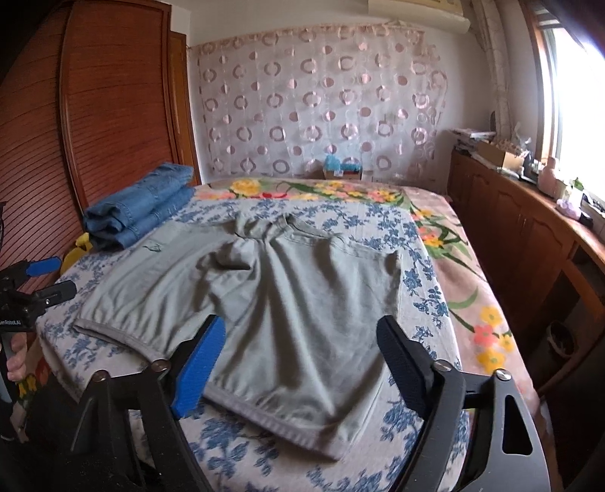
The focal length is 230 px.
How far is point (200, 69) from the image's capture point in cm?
155.8

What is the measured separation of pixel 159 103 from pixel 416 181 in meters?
1.986

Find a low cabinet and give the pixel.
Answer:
(529,235)

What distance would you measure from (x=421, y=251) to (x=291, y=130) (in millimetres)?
1890

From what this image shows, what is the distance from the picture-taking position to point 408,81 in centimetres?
135.7

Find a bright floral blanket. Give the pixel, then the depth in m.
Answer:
[446,265], 0.651 m

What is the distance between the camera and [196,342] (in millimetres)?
88

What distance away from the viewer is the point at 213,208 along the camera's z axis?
474mm

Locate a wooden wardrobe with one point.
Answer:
(113, 113)

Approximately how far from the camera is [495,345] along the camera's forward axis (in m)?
0.382

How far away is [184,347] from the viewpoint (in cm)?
8.4

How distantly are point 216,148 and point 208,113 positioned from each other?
1.216 feet

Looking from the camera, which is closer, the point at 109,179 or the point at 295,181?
the point at 109,179

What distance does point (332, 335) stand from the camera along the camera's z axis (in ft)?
0.661

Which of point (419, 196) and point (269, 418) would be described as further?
point (419, 196)

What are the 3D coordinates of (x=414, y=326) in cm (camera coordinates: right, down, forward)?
(11.0, 5.9, 20.5)

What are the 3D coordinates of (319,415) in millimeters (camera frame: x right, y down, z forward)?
(13, 98, 133)

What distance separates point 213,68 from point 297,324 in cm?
239.5

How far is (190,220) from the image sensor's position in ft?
1.407

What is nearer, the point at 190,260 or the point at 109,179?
the point at 190,260
